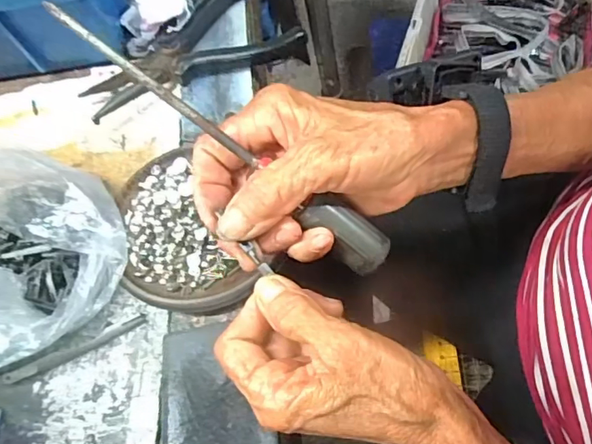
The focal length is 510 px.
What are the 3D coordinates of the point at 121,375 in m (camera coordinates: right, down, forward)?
(-0.093, 0.087, 0.300)

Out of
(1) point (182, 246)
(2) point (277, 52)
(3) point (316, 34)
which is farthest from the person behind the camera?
(3) point (316, 34)

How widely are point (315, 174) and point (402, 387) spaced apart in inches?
3.86

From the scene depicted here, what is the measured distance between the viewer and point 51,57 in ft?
1.40

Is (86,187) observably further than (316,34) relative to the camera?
No

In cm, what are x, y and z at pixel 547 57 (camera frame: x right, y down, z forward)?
(49.4, -31.9, 95.6)

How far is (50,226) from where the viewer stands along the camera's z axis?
12.92 inches

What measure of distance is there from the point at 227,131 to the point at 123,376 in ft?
0.49

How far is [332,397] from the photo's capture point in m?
0.20

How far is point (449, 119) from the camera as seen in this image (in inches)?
9.64

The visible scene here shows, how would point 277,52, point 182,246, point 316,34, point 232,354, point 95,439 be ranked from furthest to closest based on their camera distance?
point 316,34 > point 277,52 > point 182,246 > point 95,439 > point 232,354

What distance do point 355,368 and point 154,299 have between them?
0.480 ft

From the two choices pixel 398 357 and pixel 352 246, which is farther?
pixel 352 246

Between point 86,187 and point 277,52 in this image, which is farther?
point 277,52

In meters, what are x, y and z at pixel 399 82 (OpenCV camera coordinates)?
(0.060, -0.077, 0.291)

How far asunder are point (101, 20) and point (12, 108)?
3.51 inches

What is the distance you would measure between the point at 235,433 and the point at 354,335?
9.8 centimetres

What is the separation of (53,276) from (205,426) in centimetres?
13.4

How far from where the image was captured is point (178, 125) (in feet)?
1.27

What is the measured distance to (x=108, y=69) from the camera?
0.43 m

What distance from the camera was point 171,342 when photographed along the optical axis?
0.29 metres

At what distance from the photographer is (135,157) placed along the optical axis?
379mm

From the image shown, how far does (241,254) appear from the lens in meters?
0.25
